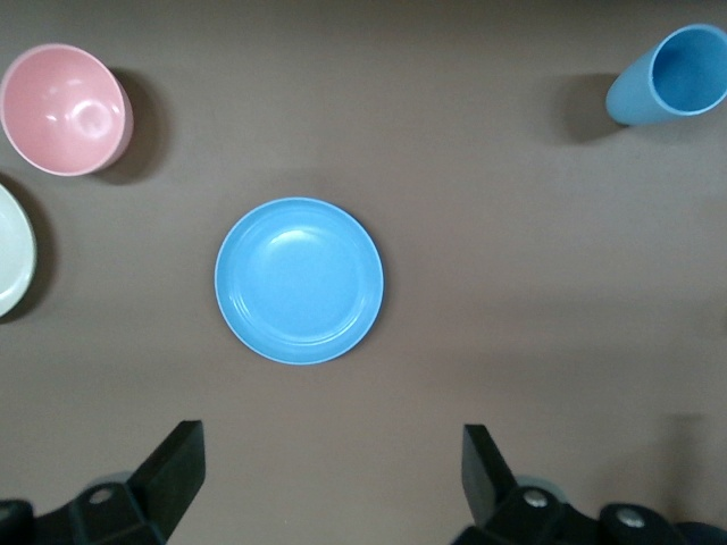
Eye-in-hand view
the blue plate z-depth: 53.5 cm
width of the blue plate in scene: 20.1 cm
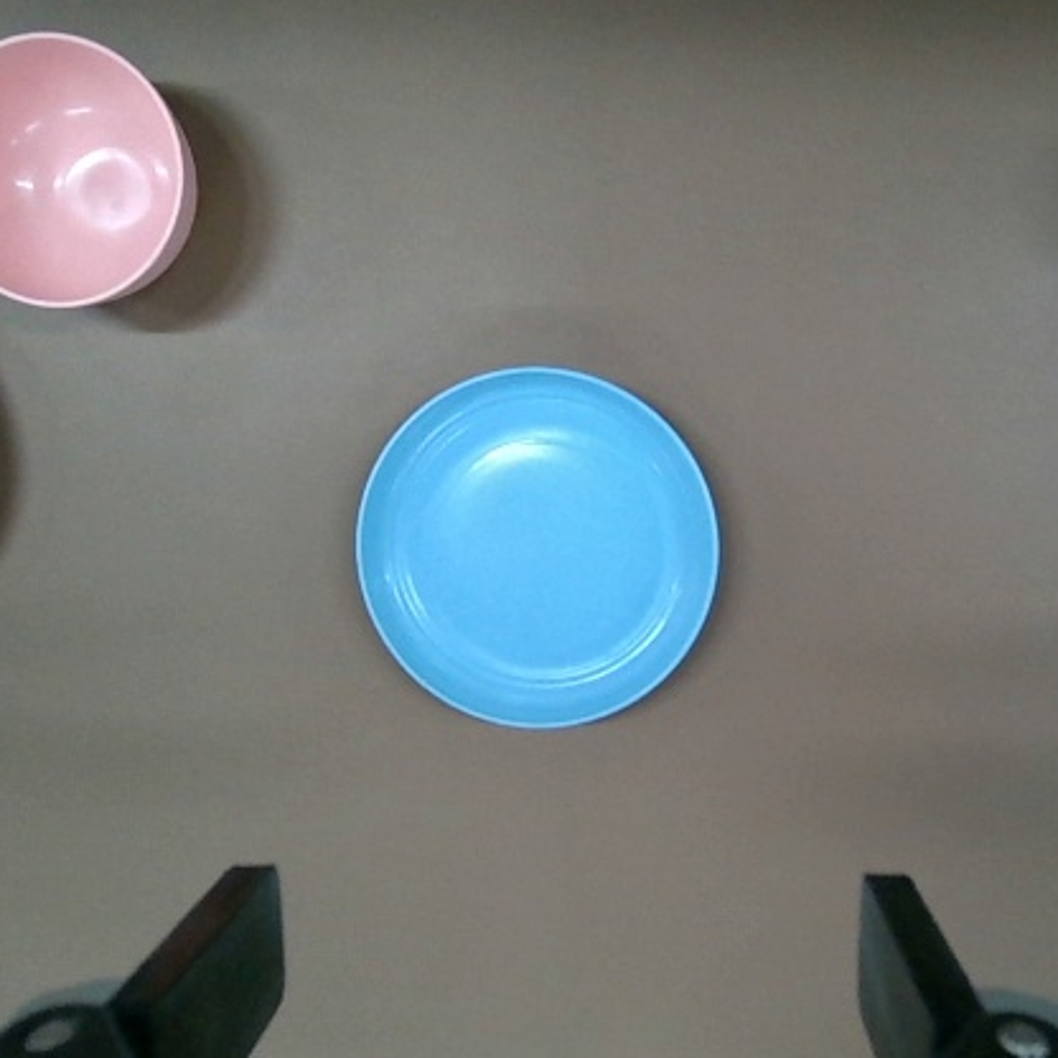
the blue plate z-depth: 55.7 cm
